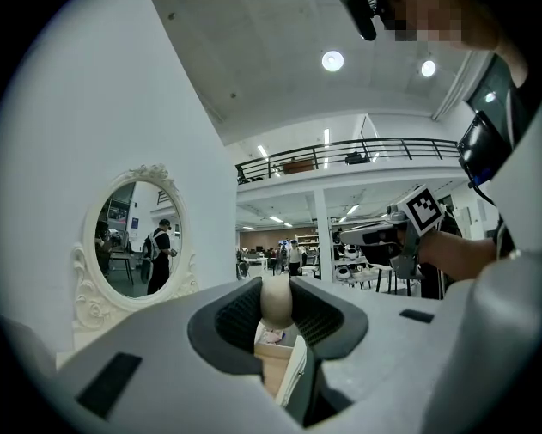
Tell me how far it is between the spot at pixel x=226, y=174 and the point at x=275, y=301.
The estimated distance from the point at x=275, y=301 to the spot at pixel x=226, y=174 is 4.2 feet.
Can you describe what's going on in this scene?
A gripper holds a pale, rounded object between its dark jaws in a large, white-walled indoor space. An ornate white-framed mirror stands on the left, and a person's arm and some equipment are visible on the right. Behind them are people, furniture and an upper level with a dark railing.
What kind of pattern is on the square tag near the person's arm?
It has a blocky black-and-white pattern, like a fiducial marker.
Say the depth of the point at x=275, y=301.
The z-distance from the camera to the point at x=275, y=301 is 0.3 feet.
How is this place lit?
By bright white ceiling lights.
